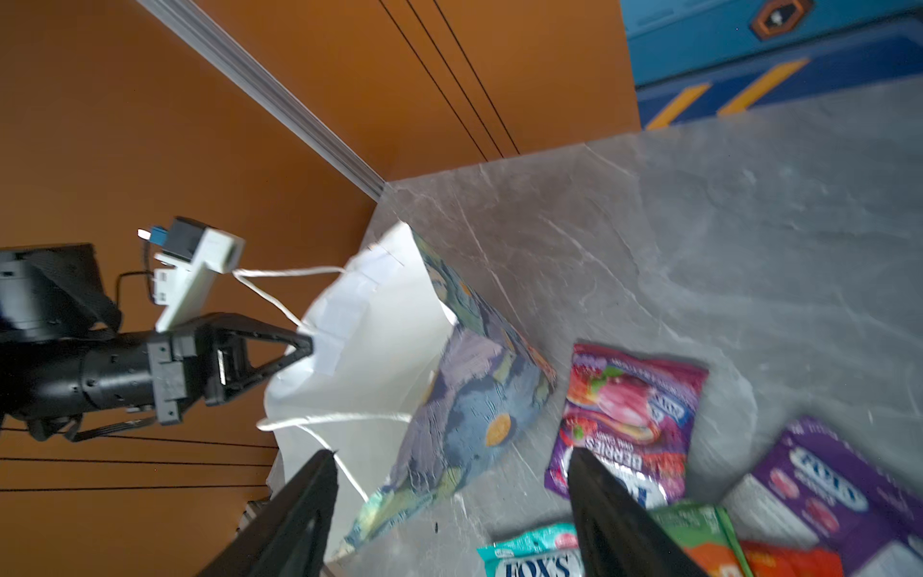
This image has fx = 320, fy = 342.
What would it take, sideways and vertically, for the arm to point at the green packet at <697, 525>? -> 201 millimetres right / 195 millimetres down
How far do the fingertips need to slide left or right to match up with the bag at <430, 425>? -> 12 millimetres left
How far ahead, along the approach direction, is the bag at <430, 425> from the gripper fingers? -> About 105 millimetres
How far forward must the end effector still travel before its fingertips draw even with the green packet at <697, 525>? -> About 85 millimetres
